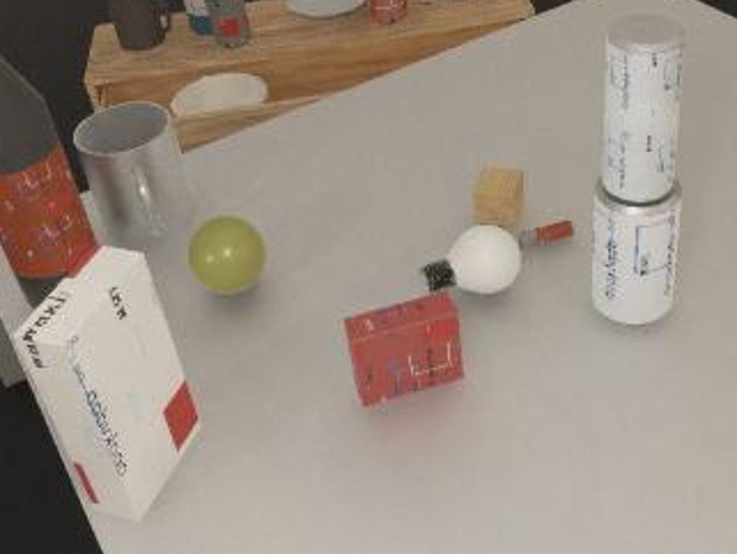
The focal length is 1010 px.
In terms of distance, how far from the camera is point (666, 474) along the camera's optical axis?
709 mm

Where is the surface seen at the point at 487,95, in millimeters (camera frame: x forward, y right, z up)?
(1111, 134, 203)

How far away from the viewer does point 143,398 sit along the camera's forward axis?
2.340ft

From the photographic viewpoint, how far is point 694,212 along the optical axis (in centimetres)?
91.7

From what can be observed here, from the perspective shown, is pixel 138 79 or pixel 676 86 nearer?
pixel 676 86

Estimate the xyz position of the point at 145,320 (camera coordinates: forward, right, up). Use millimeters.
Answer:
(698, -151, -29)

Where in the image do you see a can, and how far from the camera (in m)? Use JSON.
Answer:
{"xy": [634, 256], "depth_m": 0.767}

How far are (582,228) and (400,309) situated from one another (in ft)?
0.797

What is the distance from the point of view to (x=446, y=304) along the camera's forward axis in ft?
2.494

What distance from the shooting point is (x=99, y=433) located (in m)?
0.675

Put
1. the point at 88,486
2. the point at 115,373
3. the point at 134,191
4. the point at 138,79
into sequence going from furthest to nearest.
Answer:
the point at 138,79, the point at 134,191, the point at 88,486, the point at 115,373

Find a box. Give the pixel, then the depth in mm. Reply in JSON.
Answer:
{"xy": [405, 348], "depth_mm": 762}

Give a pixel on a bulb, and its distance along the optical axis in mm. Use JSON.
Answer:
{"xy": [474, 263], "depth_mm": 833}

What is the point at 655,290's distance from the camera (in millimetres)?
792

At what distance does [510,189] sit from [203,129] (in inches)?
34.61

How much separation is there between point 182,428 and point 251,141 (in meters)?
0.417

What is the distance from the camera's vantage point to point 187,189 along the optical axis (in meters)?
0.984

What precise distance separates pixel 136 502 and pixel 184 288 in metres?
0.245

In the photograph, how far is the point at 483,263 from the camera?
831 millimetres
